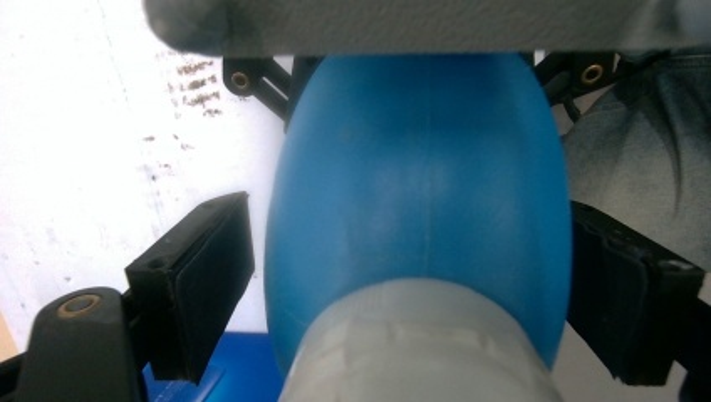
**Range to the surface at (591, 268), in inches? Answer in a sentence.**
The camera is separated from the surface at (591, 268) by 3.1 in.

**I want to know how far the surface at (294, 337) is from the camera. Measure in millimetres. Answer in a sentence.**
From where the picture was taken, the surface at (294, 337) is about 71 mm away.

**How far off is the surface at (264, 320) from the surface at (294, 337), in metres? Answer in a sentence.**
The Euclidean distance from the surface at (294, 337) to the surface at (264, 320) measures 0.269 m.

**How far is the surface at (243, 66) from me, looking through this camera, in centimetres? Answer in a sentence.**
From the lens, the surface at (243, 66) is about 8.8 cm away.

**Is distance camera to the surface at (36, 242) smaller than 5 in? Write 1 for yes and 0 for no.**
0

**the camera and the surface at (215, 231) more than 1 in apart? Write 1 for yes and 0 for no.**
1

